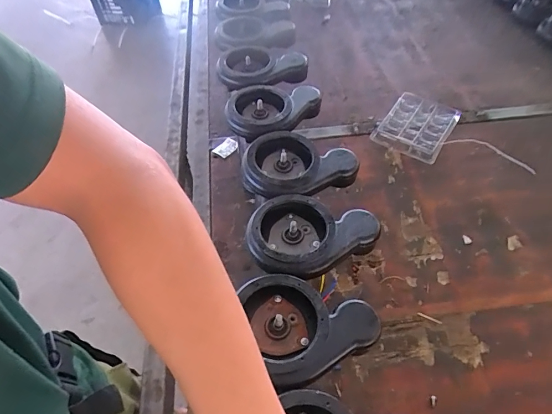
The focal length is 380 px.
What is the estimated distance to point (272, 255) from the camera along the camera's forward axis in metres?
0.469

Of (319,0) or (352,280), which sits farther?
(319,0)

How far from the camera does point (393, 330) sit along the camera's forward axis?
60.4cm

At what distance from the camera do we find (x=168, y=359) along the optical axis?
244 mm

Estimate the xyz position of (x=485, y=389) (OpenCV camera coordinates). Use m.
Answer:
(0.300, 0.261, 0.548)

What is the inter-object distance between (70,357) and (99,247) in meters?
0.266

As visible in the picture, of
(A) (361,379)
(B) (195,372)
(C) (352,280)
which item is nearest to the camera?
(B) (195,372)

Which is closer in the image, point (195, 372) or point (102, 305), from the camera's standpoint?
point (195, 372)

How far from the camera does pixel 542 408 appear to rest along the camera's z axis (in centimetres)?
53.2

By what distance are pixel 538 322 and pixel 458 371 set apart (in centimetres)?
16.7

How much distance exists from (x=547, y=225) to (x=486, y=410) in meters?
0.388

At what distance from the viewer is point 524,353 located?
57.8 cm

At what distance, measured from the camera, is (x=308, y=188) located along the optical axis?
546 millimetres

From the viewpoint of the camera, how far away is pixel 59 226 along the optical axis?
1.424 metres

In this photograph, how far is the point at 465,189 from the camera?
0.778 meters

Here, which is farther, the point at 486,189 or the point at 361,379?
the point at 486,189

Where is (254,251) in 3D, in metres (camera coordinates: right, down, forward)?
(-0.026, 0.055, 0.483)

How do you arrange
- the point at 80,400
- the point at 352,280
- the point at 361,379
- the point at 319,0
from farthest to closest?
1. the point at 319,0
2. the point at 352,280
3. the point at 361,379
4. the point at 80,400

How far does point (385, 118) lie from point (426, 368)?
53.9cm

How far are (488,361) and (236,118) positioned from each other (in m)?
0.542

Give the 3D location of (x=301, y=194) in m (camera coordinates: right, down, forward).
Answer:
(0.036, -0.017, 0.535)

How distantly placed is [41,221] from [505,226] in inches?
58.65

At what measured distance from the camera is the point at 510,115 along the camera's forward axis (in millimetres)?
903
